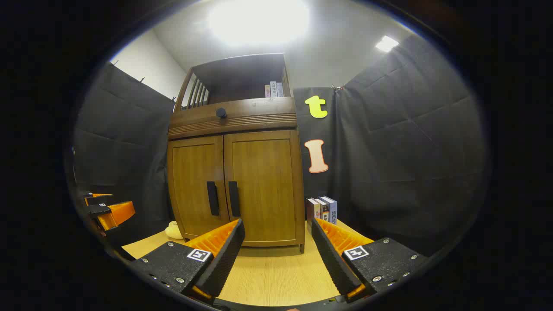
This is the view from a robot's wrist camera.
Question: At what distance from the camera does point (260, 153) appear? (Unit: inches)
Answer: 19.3

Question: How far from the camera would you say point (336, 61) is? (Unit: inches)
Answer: 49.0

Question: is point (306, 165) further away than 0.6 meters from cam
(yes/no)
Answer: yes

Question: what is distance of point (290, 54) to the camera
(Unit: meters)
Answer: 1.359

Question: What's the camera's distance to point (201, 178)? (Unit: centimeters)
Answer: 47.9

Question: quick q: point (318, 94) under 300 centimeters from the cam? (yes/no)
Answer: yes

